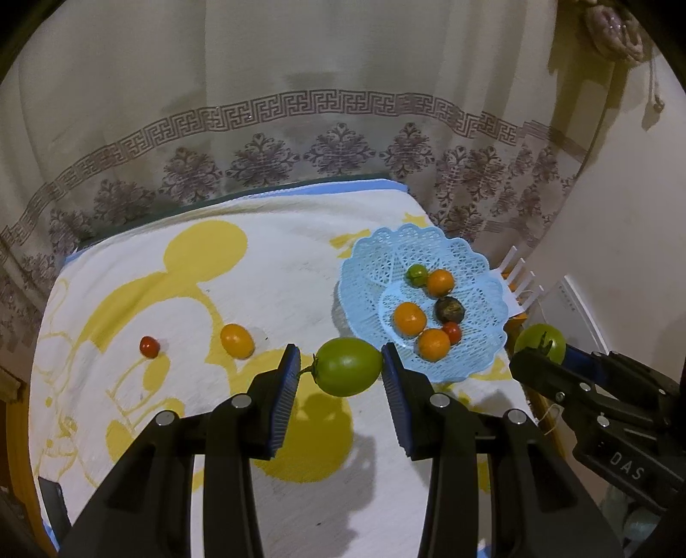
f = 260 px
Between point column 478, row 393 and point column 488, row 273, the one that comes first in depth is point column 478, row 393.
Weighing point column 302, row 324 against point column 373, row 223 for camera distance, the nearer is point column 302, row 324.
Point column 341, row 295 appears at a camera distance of 28 cm.
